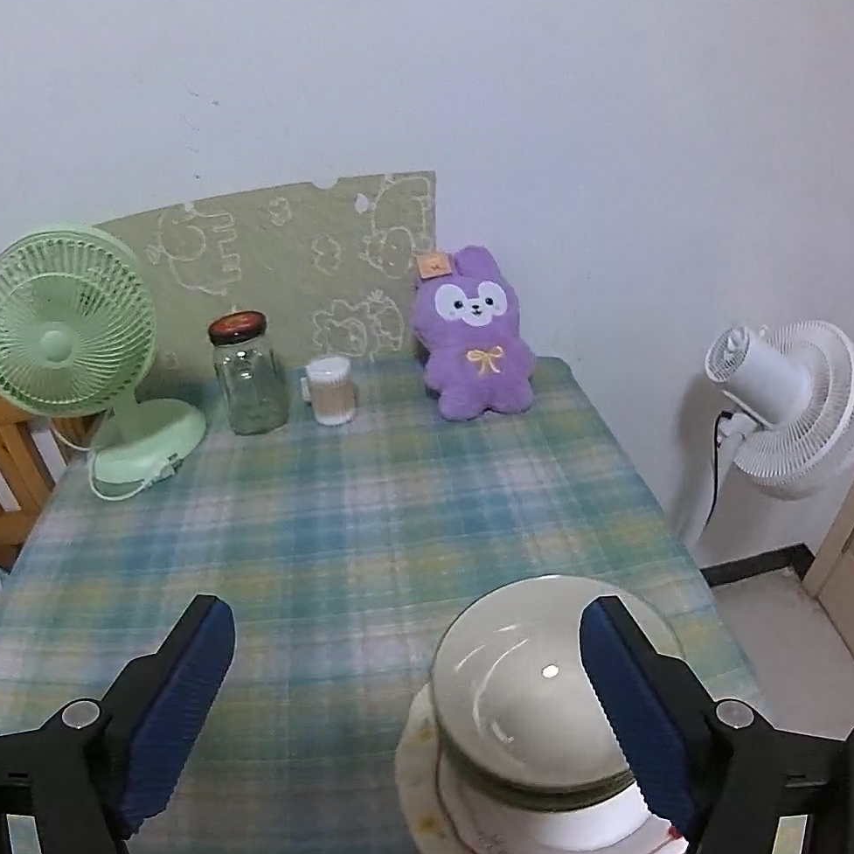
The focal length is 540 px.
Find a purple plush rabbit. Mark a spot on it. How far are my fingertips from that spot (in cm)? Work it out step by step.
Where the fingertips would meet: pixel (409, 609), depth ≈ 12.9 cm
Purple plush rabbit: pixel (477, 338), depth ≈ 62.8 cm
Ahead = object depth - fingertip depth = 62.8 - 12.9 = 49.9 cm
Right of the fingertips ≈ 8.6 cm
Down from the fingertips ≈ -18.2 cm
Total distance = sqrt(ahead^2 + right^2 + down^2) = sqrt(49.9^2 + 8.6^2 + (-18.2)^2) = 53.8 cm
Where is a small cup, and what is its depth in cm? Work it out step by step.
Pixel: (330, 391)
Edges: (324, 357), (337, 426)
Span in the image = sqrt((337 - 324)^2 + (426 - 357)^2) = 70 px
Physical span ≈ 8.8 cm
Distance = focal length * physical span / span in the image = 540 * 8.8 / 70 = 67.9 cm
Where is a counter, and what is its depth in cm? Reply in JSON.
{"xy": [321, 525], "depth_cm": 52.7}
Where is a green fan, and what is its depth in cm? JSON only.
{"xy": [63, 343], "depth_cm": 44.4}
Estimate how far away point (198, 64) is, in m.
0.491
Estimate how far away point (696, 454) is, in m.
0.948
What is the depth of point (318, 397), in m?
0.647
